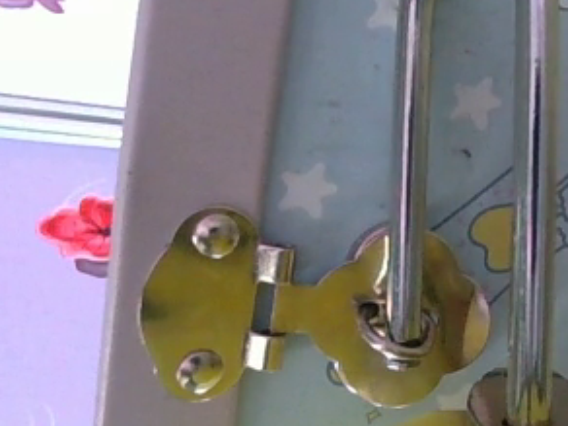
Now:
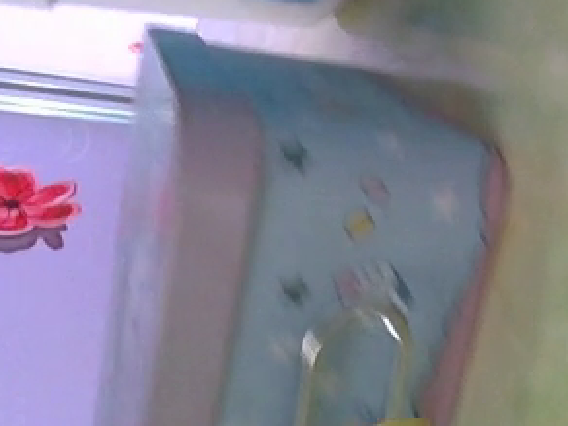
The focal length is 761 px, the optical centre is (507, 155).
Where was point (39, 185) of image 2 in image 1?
hidden
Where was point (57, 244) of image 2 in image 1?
hidden
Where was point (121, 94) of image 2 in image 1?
hidden
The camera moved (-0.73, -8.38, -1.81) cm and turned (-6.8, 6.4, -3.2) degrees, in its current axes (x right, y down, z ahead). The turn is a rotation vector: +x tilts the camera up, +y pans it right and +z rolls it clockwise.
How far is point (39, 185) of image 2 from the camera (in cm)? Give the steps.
In image 1: hidden, so can't triangulate
Depth by eye: about 76.3 cm
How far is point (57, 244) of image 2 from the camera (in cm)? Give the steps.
In image 1: hidden, so can't triangulate
Depth by eye: about 75.3 cm
